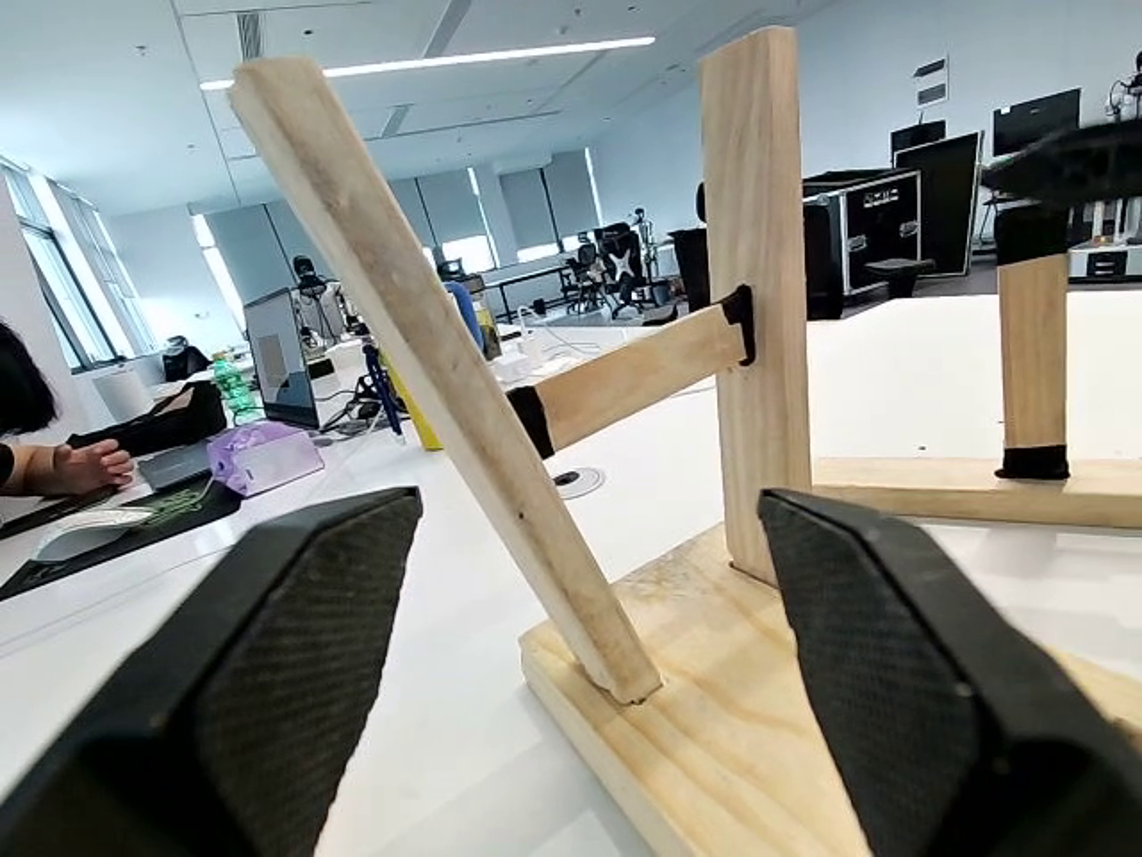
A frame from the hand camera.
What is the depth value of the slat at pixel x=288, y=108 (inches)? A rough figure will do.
5 in.
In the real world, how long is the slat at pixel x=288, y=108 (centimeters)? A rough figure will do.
21 cm.
